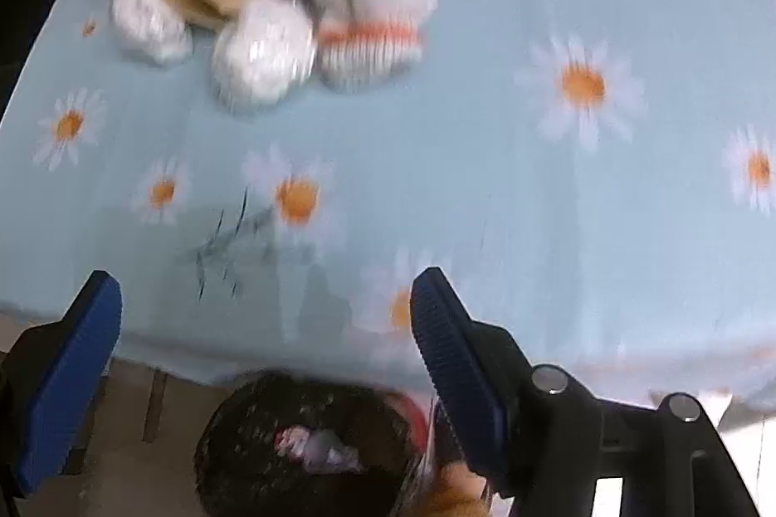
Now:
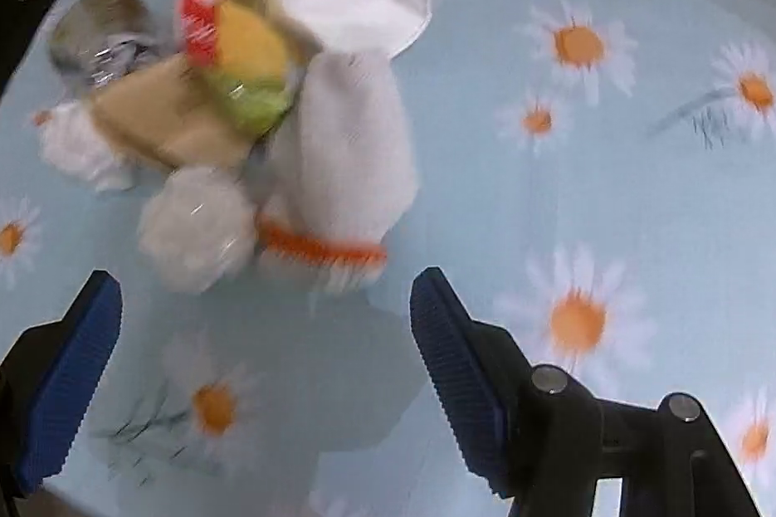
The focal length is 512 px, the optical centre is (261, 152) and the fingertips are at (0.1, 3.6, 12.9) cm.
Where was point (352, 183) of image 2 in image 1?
out of view
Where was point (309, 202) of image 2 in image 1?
[361, 1]
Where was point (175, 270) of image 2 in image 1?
[253, 80]
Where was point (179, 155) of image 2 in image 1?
[238, 6]
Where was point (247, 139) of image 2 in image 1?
out of view
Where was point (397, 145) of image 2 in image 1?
out of view
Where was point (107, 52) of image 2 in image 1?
out of view
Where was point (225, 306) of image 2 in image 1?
[292, 116]
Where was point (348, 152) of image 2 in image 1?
out of view
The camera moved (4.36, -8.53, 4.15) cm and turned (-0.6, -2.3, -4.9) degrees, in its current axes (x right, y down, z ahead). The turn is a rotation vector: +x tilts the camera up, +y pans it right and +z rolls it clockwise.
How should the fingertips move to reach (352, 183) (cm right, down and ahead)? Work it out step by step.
Match in image 1: out of view, so can't triangulate
Estimated depth ≈ 17.1 cm
Right of the camera = (x - centre x) * depth / focal length = (352 - 261) * 17.1 / 512 = 3.0 cm
Down from the camera = (y - centre y) * depth / focal length = (183 - 152) * 17.1 / 512 = 1.0 cm
Offset = (right, down, depth) - fingertips = (3.0, 1.0, 17.1) - (0.1, 3.6, 12.9) = (2.9, -2.6, 4.2) cm
Between the fingers? no
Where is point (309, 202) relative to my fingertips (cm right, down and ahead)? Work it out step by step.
Match in image 1: (361, 1)
Lens distortion: small
Corrected for the turn = (361, 1) rotated by (0.6, 2.3, 4.9) degrees = (396, 4)
Disparity in y = 4 - 202 = -198 px
Pixels from centre = 4 - 152 = -148 px
Depth = (focal length * move down - pixels from centre * move ahead) / disparity = (512 * (-8.53) - (-148) * 4.15) / (-198) = (-4367.36 - (-614.2)) / (-198) = -3753.16 / (-198) = 19.0 cm
Right of the camera = (x - centre x) * depth / focal length = (309 - 261) * 19.0 / 512 = 1.8 cm
Down from the camera = (y - centre y) * depth / focal length = (202 - 152) * 19.0 / 512 = 1.9 cm
Offset = (right, down, depth) - fingertips = (1.8, 1.9, 19.0) - (0.1, 3.6, 12.9) = (1.7, -1.7, 6.1) cm
Between the fingers? no
